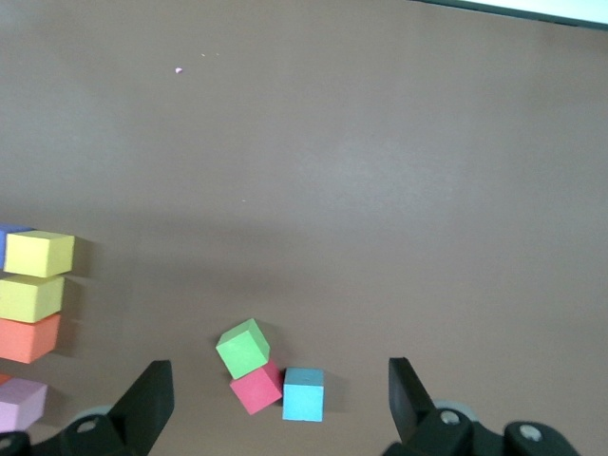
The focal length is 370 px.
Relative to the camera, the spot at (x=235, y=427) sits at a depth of 25.0 in.
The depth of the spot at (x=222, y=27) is 22.8 in.
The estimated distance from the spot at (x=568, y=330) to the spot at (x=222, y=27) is 29.9 in.
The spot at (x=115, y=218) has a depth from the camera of 23.9 in.
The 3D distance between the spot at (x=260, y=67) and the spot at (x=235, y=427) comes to 23.9 in.
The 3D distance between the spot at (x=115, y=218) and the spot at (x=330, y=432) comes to 20.3 in.
